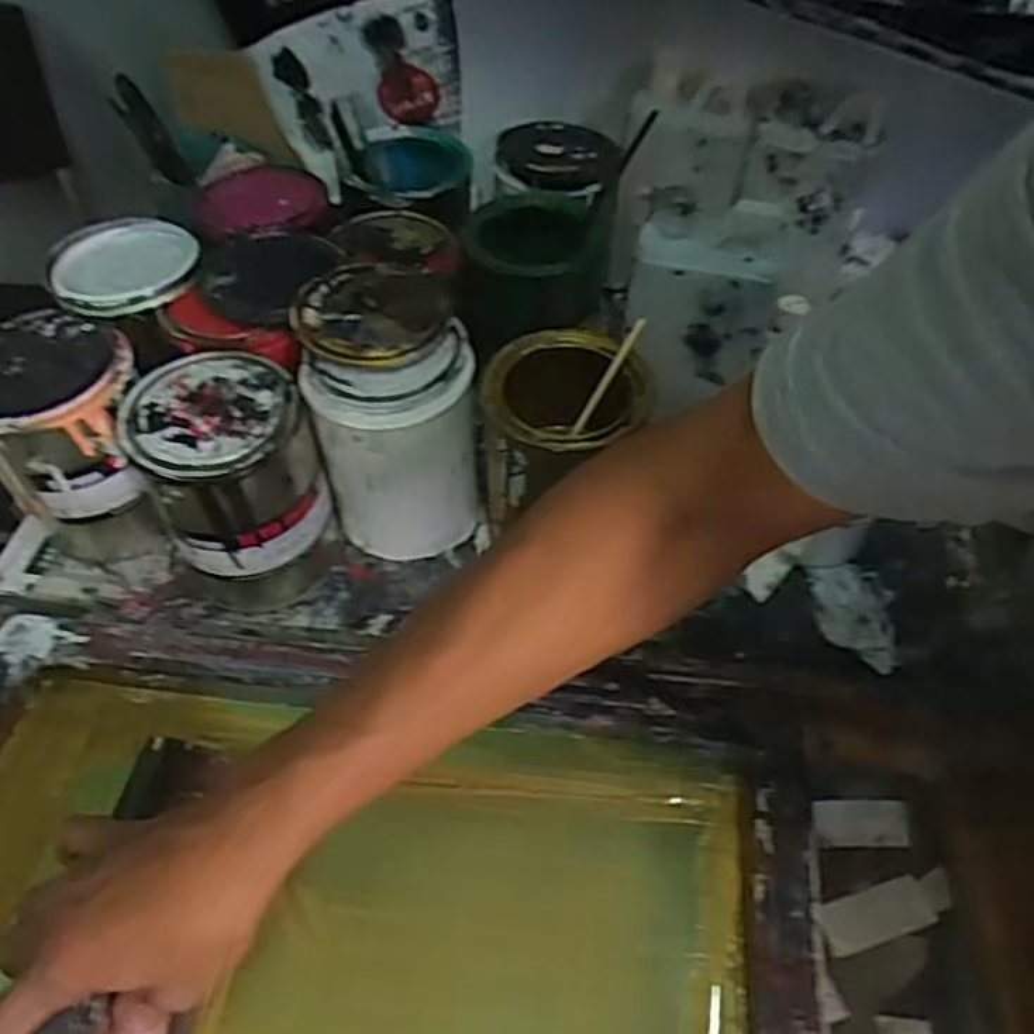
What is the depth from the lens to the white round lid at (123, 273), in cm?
60.2
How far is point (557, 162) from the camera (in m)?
0.693
